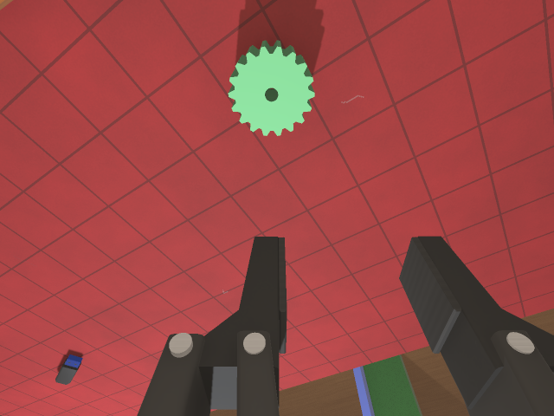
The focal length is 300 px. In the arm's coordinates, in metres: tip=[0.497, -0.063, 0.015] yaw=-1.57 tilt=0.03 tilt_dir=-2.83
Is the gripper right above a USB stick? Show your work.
USB stick: at (68, 369)
Where the gripper would land: (315, 152)
Error right in the picture ≈ -0.220 m
Error up in the picture ≈ -0.217 m
Picture right, in the arm's axes = (cos(yaw), sin(yaw)) = (cos(-1.57), sin(-1.57)) = (0.001, -1.000)
Picture up, in the arm's axes = (-sin(yaw), cos(yaw)) = (1.000, 0.001)
Move = error right × picture right + error up × picture up = -0.220 × (0.001, -1.000) + (-0.217) × (1.000, 0.001) = (-0.217, 0.220) m
Goal = tip + move = (0.497, -0.063) + (-0.217, 0.220) = (0.280, 0.157) m
Length of the move = √((-0.217)² + 0.220²) = 0.309 m
Lined up (within 0.02 m)? 0.309 ≥ 0.02, so no
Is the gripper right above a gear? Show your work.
Gear: at (268, 76)
Where the gripper would land: (315, 152)
Error right in the picture ≈ -0.026 m
Error up in the picture ≈ 0.044 m
Picture right, in the arm's axes = (cos(yaw), sin(yaw)) = (cos(-1.57), sin(-1.57)) = (0.001, -1.000)
Picture up, in the arm's axes = (-sin(yaw), cos(yaw)) = (1.000, 0.001)
Move = error right × picture right + error up × picture up = -0.026 × (0.001, -1.000) + 0.044 × (1.000, 0.001) = (0.044, 0.026) m
Goal = tip + move = (0.497, -0.063) + (0.044, 0.026) = (0.541, -0.037) m
Length of the move = √(0.044² + 0.026²) = 0.051 m
Lined up (within 0.02 m)? 0.051 ≥ 0.02, so no
